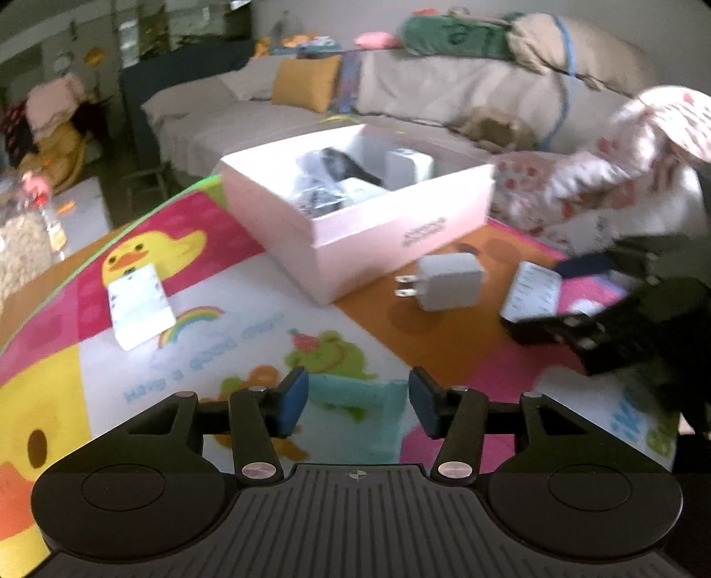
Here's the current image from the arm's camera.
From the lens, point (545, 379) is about 18.0 centimetres away.
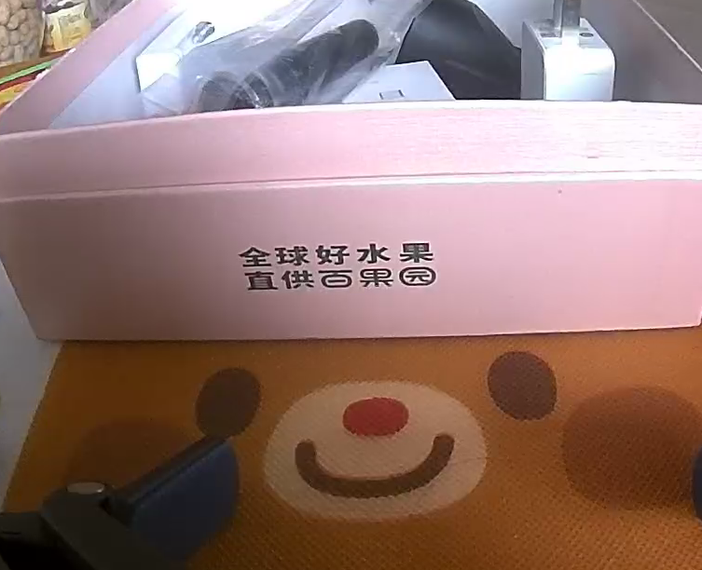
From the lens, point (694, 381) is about 16.4 centimetres away.
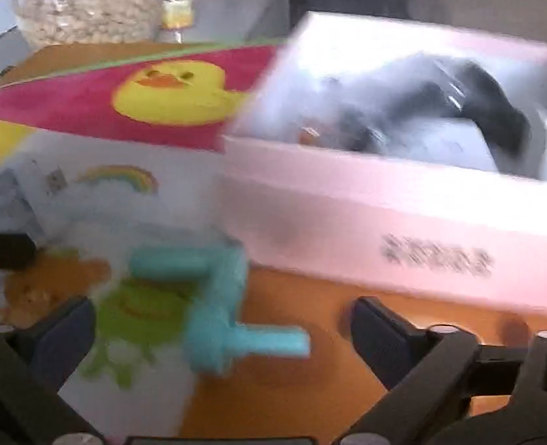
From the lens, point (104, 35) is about 70.5 centimetres away.
